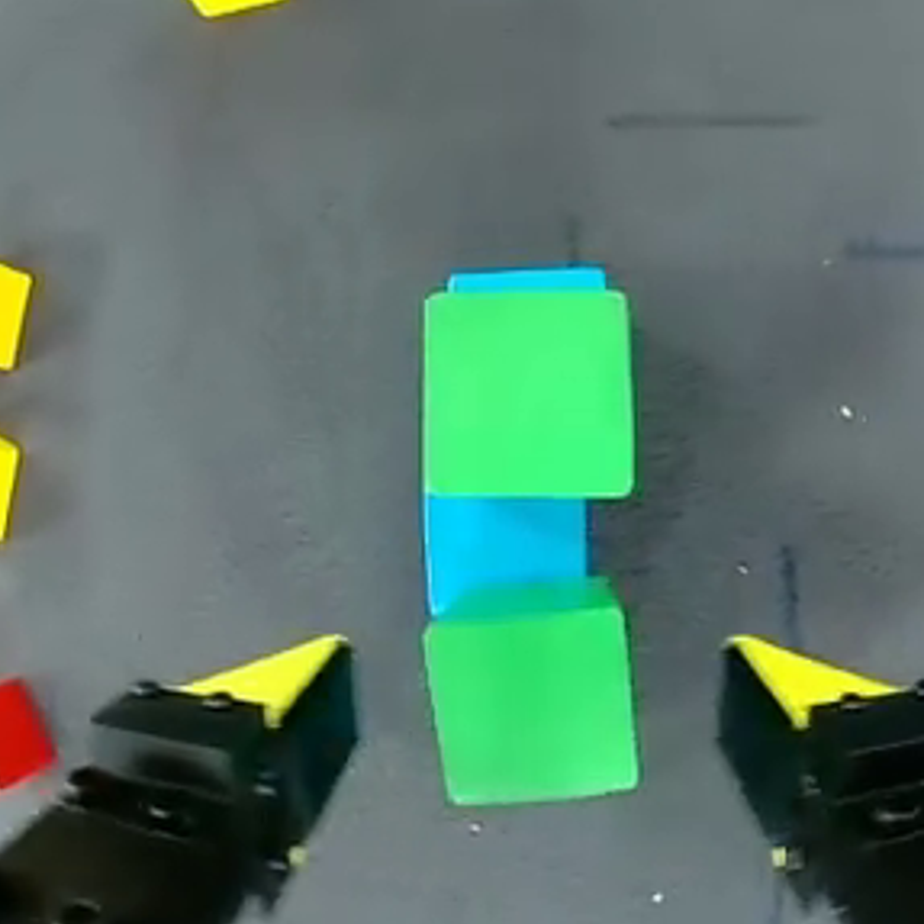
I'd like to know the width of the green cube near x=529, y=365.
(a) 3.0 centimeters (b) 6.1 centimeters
a

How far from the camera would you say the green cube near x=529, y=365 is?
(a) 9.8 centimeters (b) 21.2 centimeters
a

